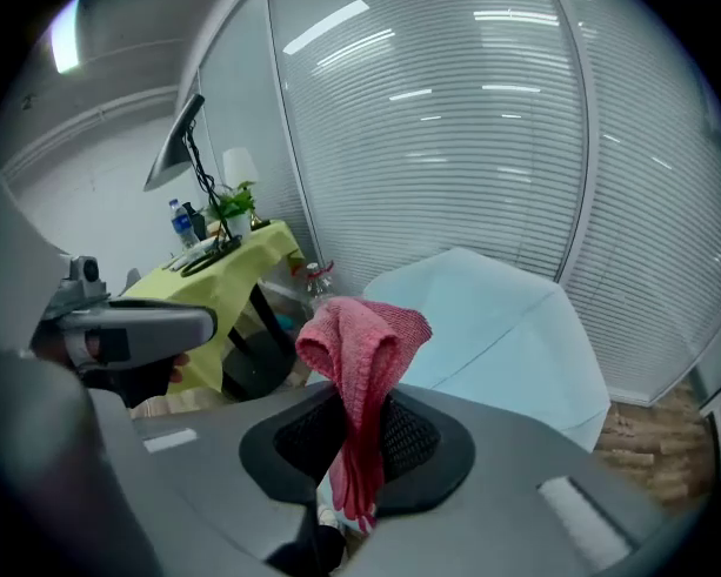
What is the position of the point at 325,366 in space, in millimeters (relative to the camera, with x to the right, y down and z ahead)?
(-20, 45, 97)

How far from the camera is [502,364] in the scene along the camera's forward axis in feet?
0.829

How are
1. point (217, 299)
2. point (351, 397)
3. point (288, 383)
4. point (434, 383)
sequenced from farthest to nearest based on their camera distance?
point (288, 383) > point (217, 299) > point (434, 383) > point (351, 397)

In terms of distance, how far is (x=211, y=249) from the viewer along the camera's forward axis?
1.480 feet

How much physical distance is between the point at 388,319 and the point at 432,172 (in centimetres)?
63.5

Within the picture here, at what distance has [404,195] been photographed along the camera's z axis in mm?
620

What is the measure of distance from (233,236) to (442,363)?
688 millimetres

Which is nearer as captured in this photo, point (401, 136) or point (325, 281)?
point (401, 136)

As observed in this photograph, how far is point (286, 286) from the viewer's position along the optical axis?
5.460ft

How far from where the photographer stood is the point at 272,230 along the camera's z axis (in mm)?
620

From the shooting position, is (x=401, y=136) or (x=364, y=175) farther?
(x=364, y=175)

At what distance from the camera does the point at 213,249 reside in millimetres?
450

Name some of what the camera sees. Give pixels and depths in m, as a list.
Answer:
- umbrella (502, 328): 0.282 m
- cloth (367, 337): 0.080 m

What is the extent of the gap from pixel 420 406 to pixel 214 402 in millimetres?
1373

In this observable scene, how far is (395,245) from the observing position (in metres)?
0.761

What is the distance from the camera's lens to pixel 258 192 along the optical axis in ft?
3.573

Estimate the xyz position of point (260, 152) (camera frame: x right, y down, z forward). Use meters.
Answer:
(-0.623, -0.850, 0.860)

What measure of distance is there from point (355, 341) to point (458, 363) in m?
0.304
